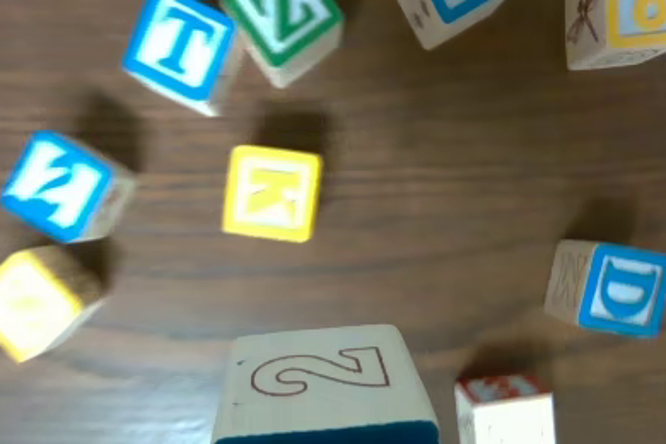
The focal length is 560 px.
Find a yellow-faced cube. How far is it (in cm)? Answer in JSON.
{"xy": [272, 195], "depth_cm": 18.9}
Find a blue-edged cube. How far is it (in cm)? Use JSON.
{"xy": [70, 188], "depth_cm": 18.7}
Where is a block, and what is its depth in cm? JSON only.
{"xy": [325, 429], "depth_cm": 7.5}
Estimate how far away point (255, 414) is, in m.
0.079
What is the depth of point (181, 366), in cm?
22.9
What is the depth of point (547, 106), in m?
0.216
